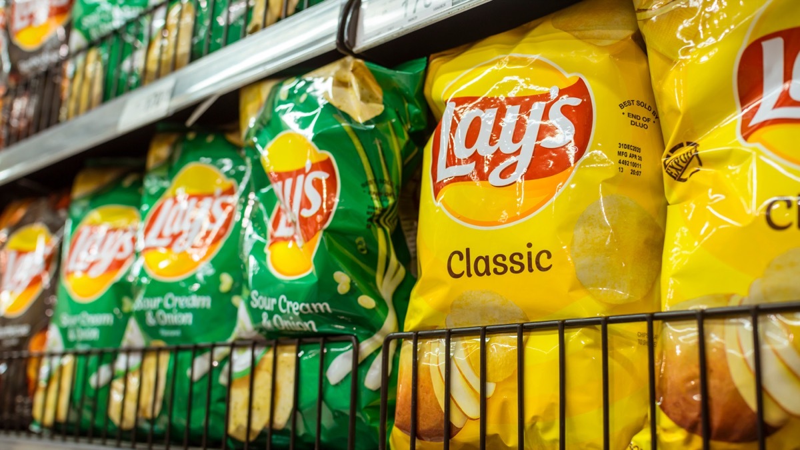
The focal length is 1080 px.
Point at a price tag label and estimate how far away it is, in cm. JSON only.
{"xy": [147, 105], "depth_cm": 93.8}
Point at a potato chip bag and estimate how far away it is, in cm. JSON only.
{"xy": [184, 282], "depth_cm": 92.5}
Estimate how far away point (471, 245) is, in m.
0.720
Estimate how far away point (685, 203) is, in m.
0.659
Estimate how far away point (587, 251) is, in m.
0.683
